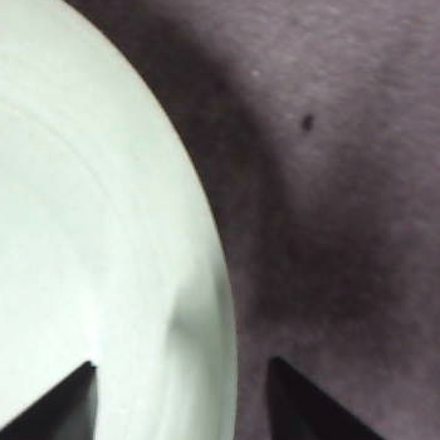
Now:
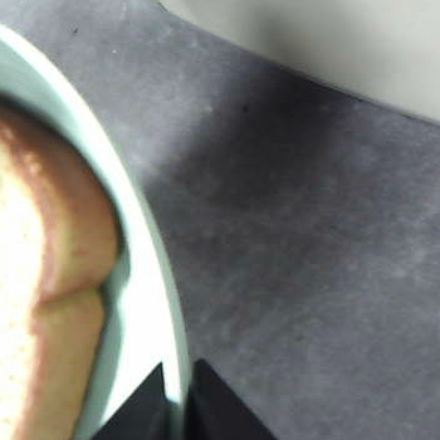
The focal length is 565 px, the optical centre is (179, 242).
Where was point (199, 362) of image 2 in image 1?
on the gripper
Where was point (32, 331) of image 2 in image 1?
out of view
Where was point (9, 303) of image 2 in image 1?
out of view
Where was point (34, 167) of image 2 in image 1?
out of view
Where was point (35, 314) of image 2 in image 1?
out of view
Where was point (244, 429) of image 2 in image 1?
on the gripper
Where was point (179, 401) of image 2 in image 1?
moved
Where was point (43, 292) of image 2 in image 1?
out of view
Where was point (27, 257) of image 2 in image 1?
out of view
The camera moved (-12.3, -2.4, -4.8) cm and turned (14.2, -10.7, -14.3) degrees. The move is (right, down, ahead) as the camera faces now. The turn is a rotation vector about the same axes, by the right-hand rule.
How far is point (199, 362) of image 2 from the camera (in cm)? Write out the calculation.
Match in image 1: it moves with the camera, so can't triangulate
Estimated depth ≈ 11.8 cm
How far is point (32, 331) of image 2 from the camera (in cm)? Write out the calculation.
Match in image 1: out of view, so can't triangulate
Estimated depth ≈ 13.5 cm
